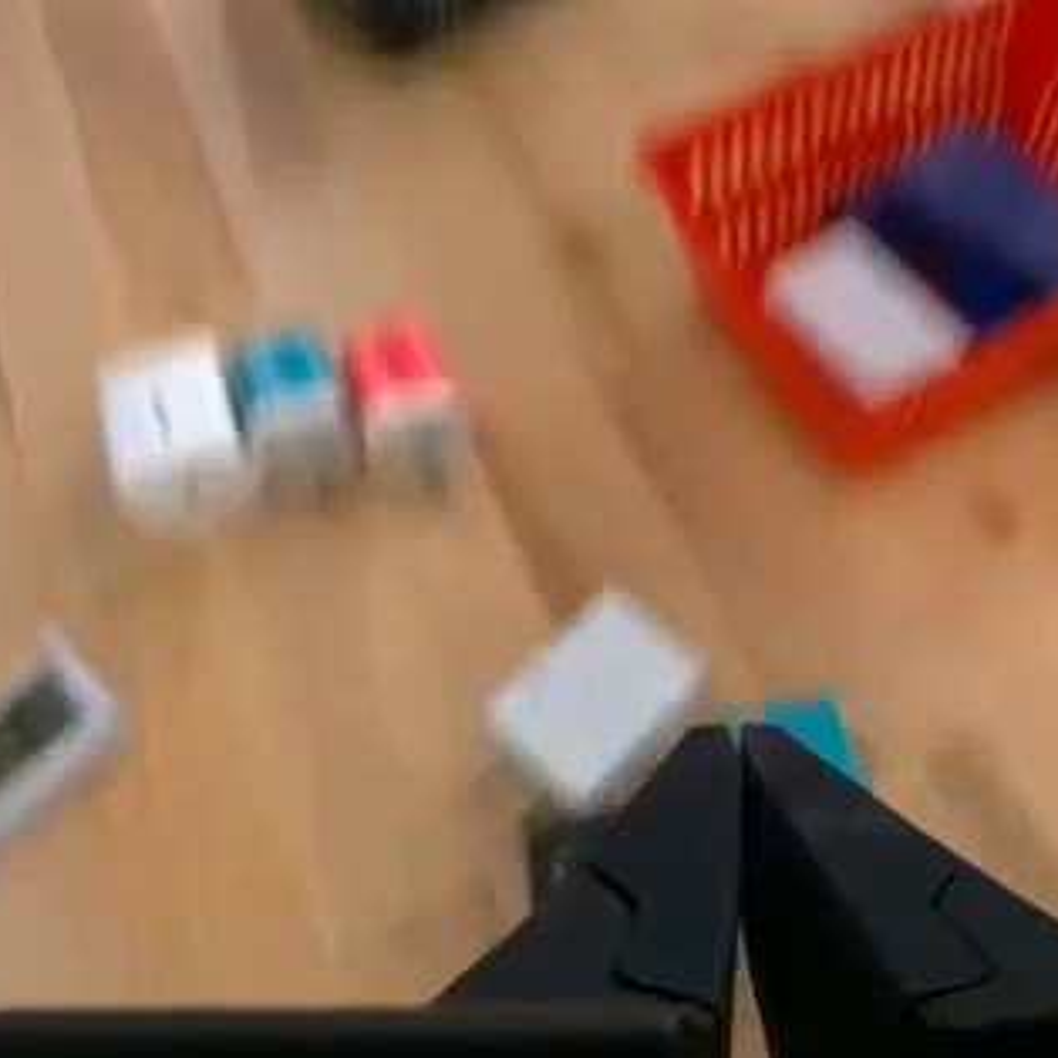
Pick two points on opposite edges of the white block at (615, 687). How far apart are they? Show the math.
Physical size ≈ 5.3 cm
Edges: (525, 778), (673, 630)
Size in the image = sqrt((673 - 525)^2 + (778 - 630)^2) = 209 px
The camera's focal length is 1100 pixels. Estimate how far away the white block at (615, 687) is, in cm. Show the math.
Distance from the camera = focal length * physical size / size in the image = 1100 * 5.3 / 209 = 27.9 cm
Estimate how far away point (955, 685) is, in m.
0.294
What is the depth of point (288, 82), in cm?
41.9
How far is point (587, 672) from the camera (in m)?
0.278
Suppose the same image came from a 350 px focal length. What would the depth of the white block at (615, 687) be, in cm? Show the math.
Distance from the camera = focal length * physical size / size in the image = 350 * 5.3 / 209 = 8.9 cm
